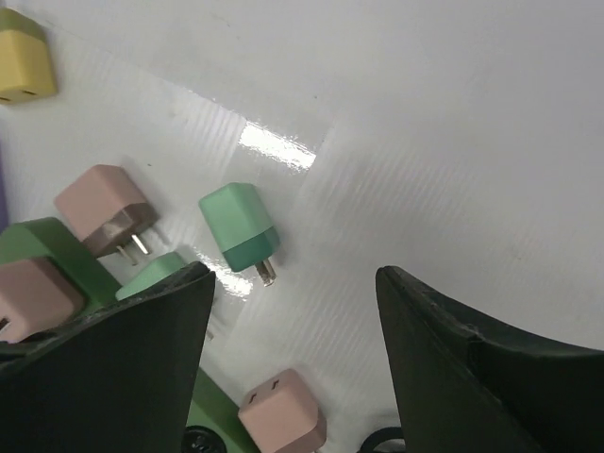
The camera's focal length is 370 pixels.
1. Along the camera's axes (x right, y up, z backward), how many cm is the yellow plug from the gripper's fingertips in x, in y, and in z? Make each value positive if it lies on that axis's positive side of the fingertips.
(-16.1, 11.2, -7.0)
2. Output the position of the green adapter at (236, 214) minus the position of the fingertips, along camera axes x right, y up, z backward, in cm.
(-3.3, 2.4, -5.7)
